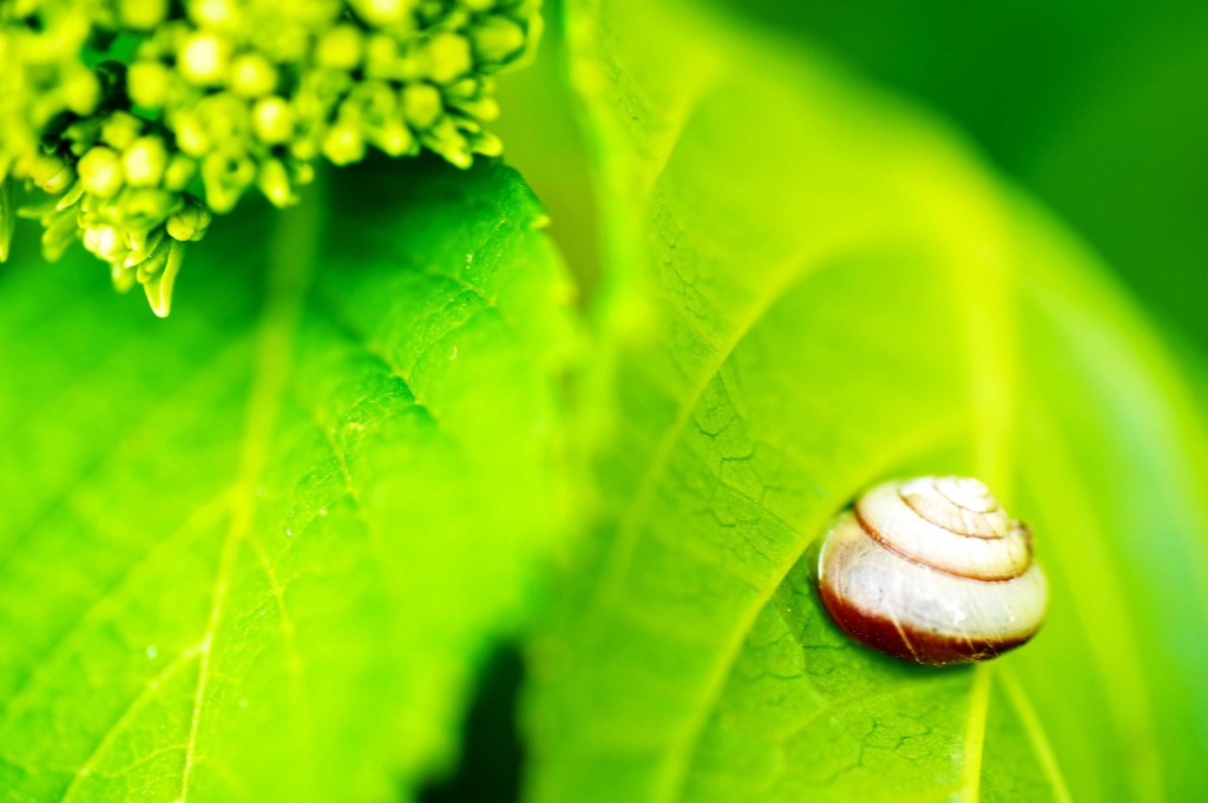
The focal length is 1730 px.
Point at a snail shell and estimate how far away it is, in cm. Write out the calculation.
Pixel: (932, 571)
Opposite edges: (822, 547), (1048, 598)
Span in pixels = √((1048 − 822)² + (598 − 547)²) = 232 px
Real span ≈ 1.6 cm
Depth = focal length × real span / span in pixels = 1730 × 1.6 / 232 = 11.9 cm
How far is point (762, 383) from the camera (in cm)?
12.0
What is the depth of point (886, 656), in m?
0.118
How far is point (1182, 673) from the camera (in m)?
0.146
